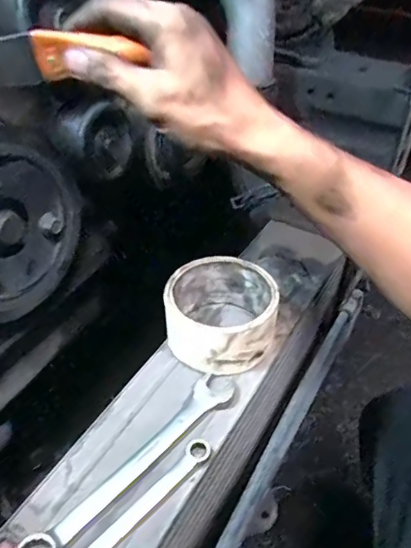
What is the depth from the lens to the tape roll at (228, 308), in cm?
39.5
